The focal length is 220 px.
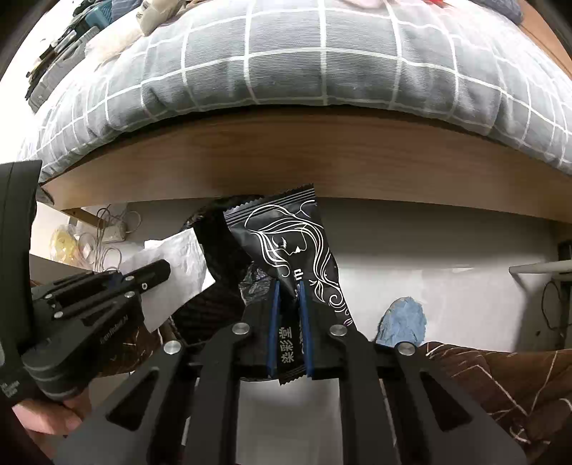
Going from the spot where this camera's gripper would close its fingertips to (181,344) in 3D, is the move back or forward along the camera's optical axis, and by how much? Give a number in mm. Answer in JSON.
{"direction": "back", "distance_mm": 64}

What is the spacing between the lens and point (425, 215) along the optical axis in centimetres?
53.3

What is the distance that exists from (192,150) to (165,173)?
0.088 meters

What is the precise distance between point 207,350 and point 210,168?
0.248 meters

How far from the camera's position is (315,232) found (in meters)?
0.137

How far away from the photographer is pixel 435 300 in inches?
18.59

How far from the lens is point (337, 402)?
0.443 m

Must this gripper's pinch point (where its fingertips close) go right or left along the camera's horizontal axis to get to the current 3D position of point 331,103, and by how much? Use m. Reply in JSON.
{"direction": "right", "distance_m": 0.028}

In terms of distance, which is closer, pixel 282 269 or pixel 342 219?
pixel 282 269

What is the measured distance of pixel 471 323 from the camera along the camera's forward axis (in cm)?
43.3

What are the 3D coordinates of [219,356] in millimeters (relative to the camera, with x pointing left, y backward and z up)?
(24, -62, -41)

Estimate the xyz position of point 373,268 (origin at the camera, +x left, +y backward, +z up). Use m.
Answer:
(-0.205, -0.522, -0.088)

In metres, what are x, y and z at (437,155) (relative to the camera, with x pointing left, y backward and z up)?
(-0.160, -0.191, 0.085)

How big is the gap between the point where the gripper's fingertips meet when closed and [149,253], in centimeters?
12.5

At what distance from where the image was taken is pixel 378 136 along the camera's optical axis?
0.184 meters

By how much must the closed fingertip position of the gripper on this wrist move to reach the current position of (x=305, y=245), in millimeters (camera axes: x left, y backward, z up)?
(-7, -1, 29)

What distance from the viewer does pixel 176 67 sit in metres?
0.111

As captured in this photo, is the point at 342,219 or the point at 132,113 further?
the point at 342,219

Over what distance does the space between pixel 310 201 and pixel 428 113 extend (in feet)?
0.378

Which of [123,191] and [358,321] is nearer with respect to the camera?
[123,191]

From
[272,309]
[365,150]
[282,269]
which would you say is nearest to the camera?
[272,309]

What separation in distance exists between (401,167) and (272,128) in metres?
0.153

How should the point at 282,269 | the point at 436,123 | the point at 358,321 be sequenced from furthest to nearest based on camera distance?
1. the point at 358,321
2. the point at 436,123
3. the point at 282,269

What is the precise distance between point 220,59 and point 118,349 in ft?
0.593

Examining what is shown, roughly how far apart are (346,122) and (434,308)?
530mm

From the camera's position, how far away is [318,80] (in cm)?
11.6

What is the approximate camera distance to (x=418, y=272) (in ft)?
1.642
